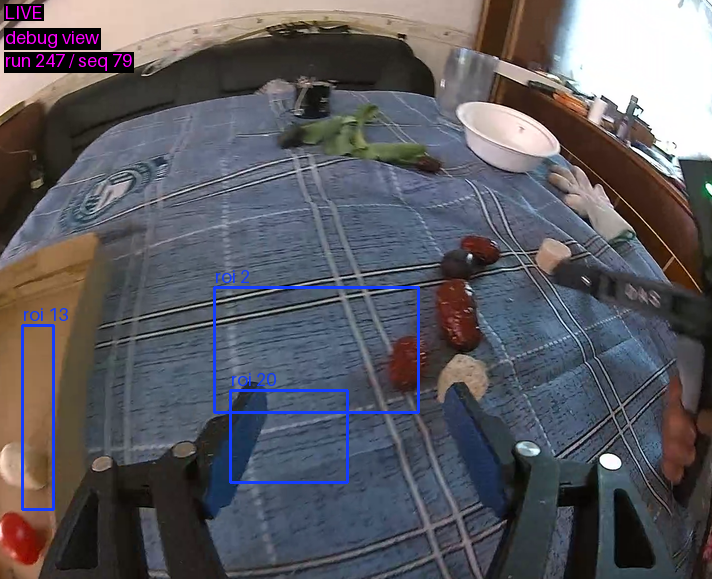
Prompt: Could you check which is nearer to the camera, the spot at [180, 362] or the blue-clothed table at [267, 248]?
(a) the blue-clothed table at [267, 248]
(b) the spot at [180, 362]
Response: (b)

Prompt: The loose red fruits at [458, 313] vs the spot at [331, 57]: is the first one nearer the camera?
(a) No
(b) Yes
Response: (b)

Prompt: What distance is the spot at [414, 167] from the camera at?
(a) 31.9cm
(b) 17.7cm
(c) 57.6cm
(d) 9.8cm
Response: (a)

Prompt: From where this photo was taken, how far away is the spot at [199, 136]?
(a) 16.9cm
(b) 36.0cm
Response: (b)

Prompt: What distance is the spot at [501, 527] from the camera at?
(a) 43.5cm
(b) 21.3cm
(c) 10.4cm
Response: (c)

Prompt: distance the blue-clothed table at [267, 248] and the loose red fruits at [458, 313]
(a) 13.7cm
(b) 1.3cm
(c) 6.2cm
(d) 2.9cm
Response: (a)

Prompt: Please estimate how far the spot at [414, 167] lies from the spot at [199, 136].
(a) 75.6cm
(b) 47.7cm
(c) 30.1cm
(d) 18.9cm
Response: (c)

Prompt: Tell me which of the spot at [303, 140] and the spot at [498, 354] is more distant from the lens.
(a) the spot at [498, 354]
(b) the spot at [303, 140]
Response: (b)

